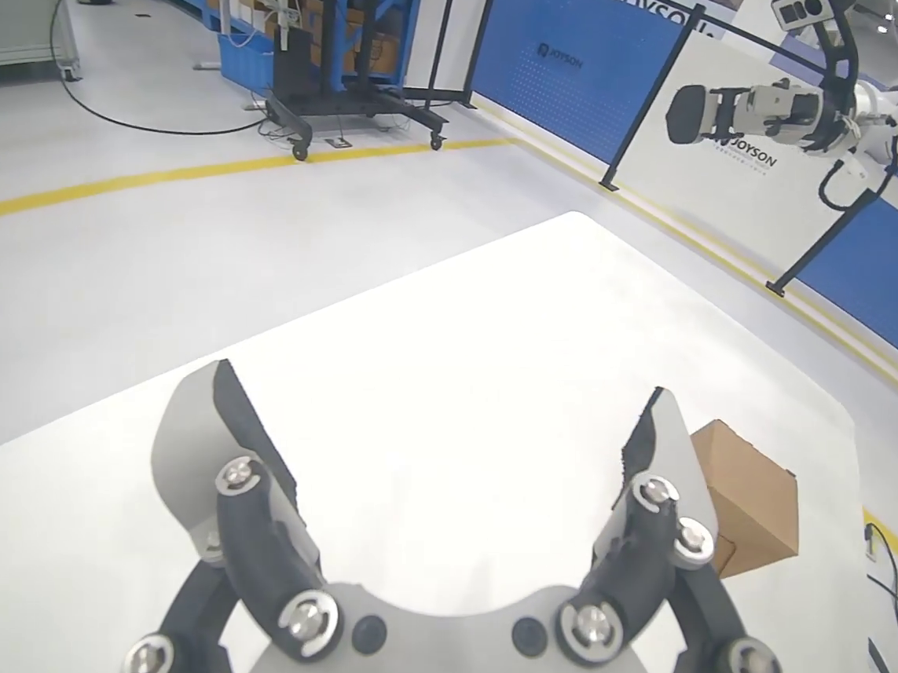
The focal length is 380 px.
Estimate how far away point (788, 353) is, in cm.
199.5
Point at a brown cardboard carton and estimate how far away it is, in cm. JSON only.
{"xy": [752, 492], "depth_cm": 27.4}
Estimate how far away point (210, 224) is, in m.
1.371
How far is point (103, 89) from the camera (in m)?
1.871
